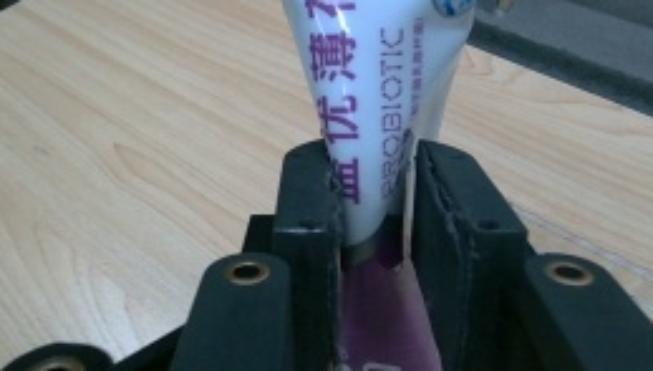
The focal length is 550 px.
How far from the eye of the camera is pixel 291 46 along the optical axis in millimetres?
335

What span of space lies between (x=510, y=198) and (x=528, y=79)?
9.0cm

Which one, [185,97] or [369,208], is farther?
[185,97]

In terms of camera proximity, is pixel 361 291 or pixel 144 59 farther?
pixel 144 59

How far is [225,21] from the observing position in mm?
352

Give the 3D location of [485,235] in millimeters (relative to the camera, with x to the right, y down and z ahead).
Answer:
(21, 7, 73)

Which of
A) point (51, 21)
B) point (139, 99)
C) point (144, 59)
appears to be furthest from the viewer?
point (51, 21)

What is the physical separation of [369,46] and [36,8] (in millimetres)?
363

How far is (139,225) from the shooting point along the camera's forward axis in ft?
0.838

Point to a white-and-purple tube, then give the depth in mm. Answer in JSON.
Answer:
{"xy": [376, 11], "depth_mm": 78}

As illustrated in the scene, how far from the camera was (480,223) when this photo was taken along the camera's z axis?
7.5 cm

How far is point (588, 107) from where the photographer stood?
0.301 meters

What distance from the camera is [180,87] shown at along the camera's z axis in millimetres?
314

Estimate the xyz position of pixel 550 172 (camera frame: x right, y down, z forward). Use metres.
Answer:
(0.112, -0.007, 0.274)

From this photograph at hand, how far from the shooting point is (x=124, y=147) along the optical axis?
0.935 ft

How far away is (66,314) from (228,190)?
0.087 m

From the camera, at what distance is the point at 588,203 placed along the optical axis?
263 millimetres

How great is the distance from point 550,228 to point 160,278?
17.7 centimetres
